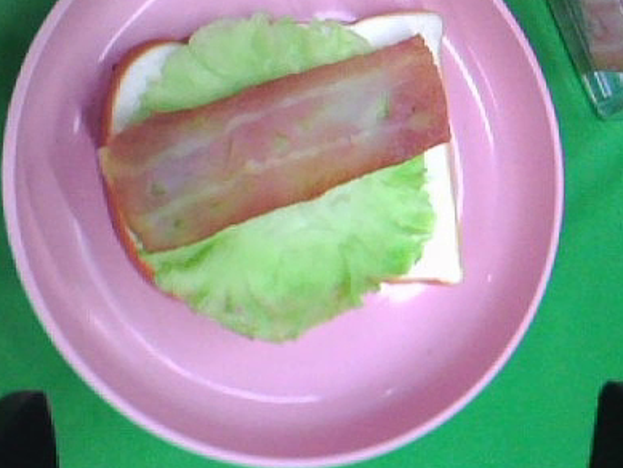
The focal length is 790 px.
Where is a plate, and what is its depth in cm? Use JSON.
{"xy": [341, 395], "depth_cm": 31.0}
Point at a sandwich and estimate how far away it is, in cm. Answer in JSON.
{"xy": [277, 151], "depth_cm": 27.7}
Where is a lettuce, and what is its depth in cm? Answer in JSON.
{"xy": [301, 263], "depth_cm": 28.7}
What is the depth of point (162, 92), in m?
0.267
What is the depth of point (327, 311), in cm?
29.3
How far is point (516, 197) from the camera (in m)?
0.330
